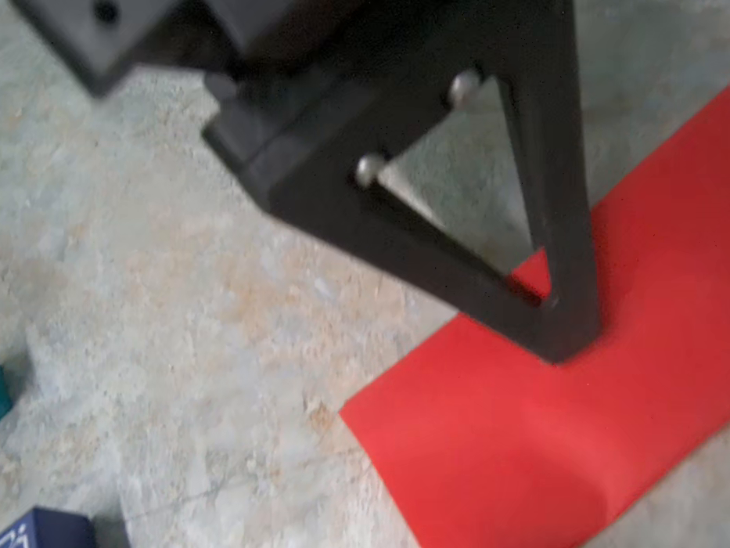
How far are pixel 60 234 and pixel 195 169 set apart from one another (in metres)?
0.07

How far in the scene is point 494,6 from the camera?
89 millimetres

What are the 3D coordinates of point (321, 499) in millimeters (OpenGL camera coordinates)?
(-11, -55, -136)

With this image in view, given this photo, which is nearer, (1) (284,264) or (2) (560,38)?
(2) (560,38)

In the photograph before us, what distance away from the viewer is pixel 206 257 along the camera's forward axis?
0.20 m

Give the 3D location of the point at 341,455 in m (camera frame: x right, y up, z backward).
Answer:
(-0.005, -0.046, -0.140)

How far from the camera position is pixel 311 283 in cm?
17.7

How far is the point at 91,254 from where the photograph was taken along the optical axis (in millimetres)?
232

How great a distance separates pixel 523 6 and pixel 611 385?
0.255 ft

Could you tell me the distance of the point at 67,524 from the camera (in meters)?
0.15

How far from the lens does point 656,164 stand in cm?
13.8

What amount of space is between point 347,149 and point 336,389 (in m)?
0.08

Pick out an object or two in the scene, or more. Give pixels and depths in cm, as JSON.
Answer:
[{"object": "folded red paper", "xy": [668, 376], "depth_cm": 11.2}]

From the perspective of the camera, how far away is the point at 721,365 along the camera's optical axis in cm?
10.9

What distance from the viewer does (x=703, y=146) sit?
136 mm

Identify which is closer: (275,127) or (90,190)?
(275,127)

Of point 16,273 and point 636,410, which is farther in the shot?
point 16,273

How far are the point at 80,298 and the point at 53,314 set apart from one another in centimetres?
1.2
